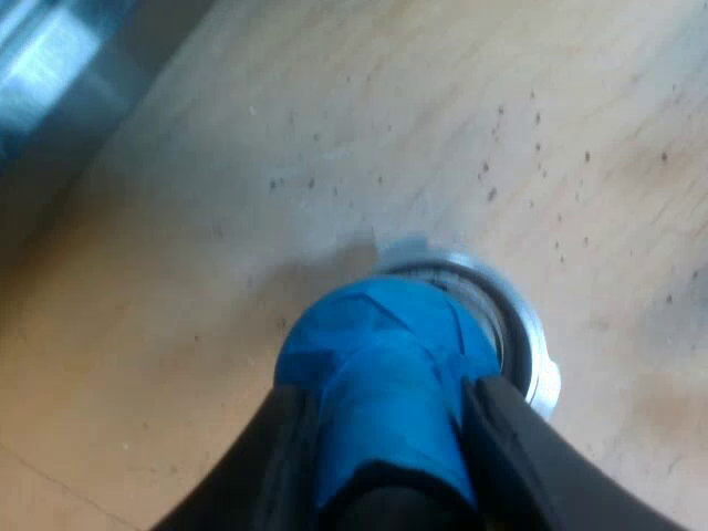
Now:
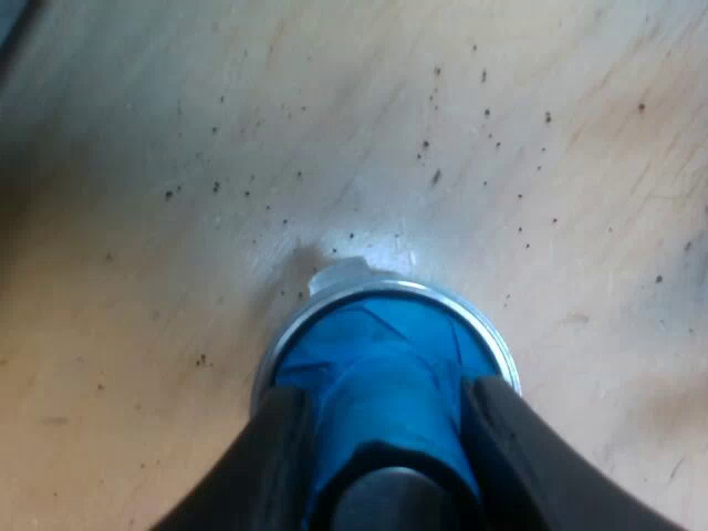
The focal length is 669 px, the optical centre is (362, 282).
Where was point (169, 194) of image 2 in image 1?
[273, 185]
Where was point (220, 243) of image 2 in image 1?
[311, 230]
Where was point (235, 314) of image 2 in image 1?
[316, 289]
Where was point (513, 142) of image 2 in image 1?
[557, 172]
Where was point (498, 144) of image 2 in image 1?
[545, 174]
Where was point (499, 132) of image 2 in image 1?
[546, 164]
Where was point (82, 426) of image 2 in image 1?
[184, 367]
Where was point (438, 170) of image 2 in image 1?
[494, 190]
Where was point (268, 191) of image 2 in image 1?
[354, 192]
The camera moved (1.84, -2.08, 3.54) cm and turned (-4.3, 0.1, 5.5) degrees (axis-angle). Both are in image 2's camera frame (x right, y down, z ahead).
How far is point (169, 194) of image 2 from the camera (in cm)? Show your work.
In image 1: (273, 185)
Lens distortion: small
Without the rotation = (273, 185) rotated by (4.3, -0.1, -5.5) degrees = (259, 142)
Shift in x = 259 − 169 = 90 px
Pixels from centre = 259 − 362 = -103 px
Depth = (focal length × move right − pixels from centre × move ahead) ÷ shift = (669 × 1.84 − (-103) × 3.54) ÷ 90 = (1230.96 − (-364.62)) ÷ 90 = 1595.58 ÷ 90 = 17.7 cm
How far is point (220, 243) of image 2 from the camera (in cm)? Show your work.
In image 1: (311, 230)
Lens distortion: small
Without the rotation = (311, 230) rotated by (4.3, -0.1, -5.5) degrees = (302, 184)
Shift in x = 302 − 220 = 82 px
Pixels from centre = 302 − 362 = -60 px
Depth = (focal length × move right − pixels from centre × move ahead) ÷ shift = (669 × 1.84 − (-60) × 3.54) ÷ 82 = (1230.96 − (-212.4)) ÷ 82 = 1443.36 ÷ 82 = 17.6 cm
